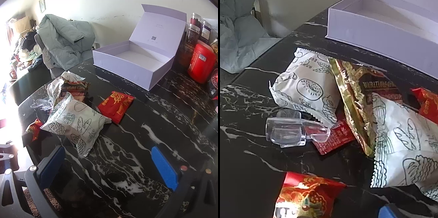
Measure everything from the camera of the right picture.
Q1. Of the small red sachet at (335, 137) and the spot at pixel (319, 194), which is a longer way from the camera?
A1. The small red sachet at (335, 137).

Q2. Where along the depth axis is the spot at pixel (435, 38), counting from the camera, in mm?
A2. ~436 mm.

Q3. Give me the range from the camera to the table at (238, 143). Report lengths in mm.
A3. ~190 mm.

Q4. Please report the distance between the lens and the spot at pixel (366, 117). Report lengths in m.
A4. ~0.175 m.

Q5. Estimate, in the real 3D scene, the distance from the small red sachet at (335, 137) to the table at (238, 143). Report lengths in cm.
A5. ~9.9 cm.

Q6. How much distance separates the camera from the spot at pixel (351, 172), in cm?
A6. ~18.1 cm.

